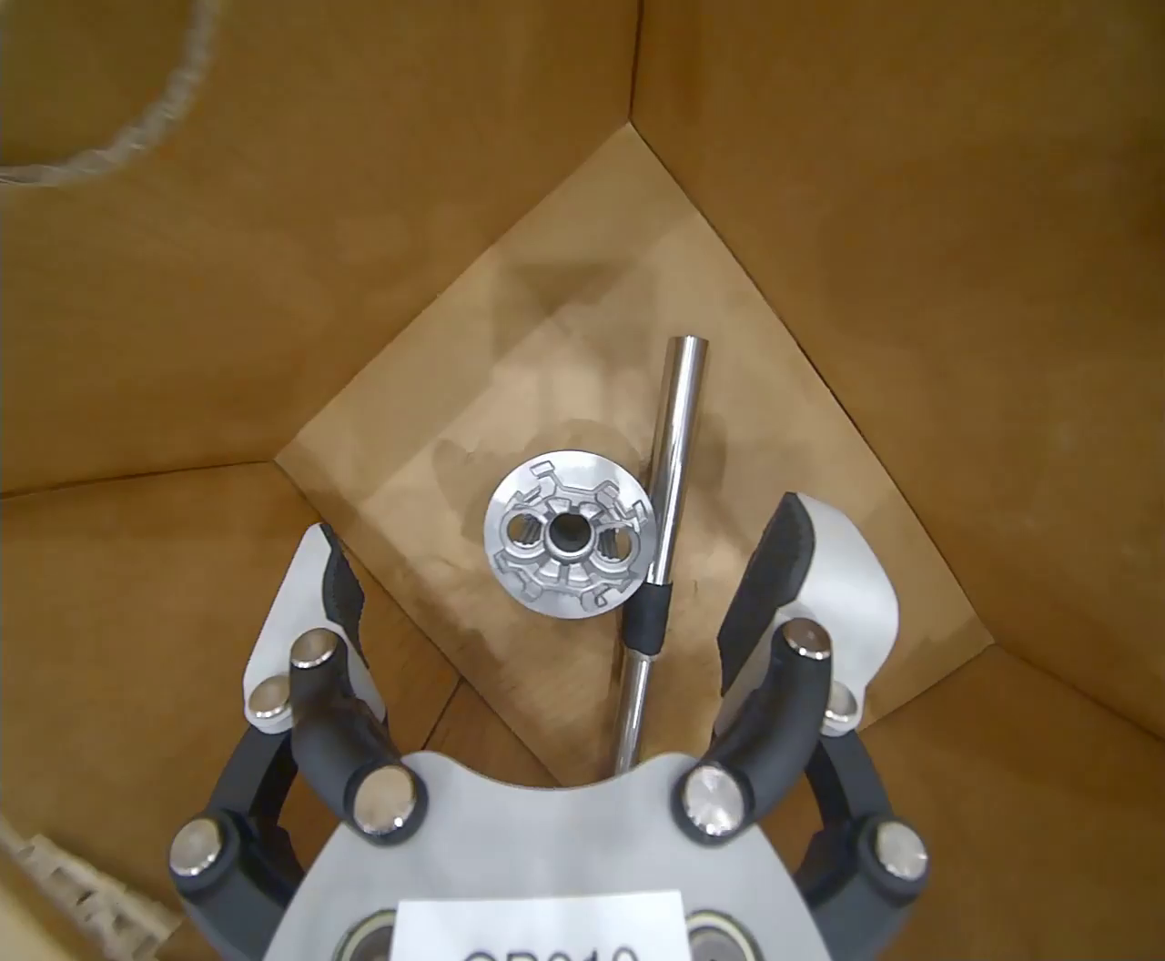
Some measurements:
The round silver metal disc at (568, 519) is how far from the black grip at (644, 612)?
6.1 centimetres
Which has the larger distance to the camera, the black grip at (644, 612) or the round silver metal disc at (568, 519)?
the black grip
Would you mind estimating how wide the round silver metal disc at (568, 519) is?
6.3 centimetres
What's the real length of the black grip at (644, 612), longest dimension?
3.1 centimetres
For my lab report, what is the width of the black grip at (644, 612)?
1.9 centimetres
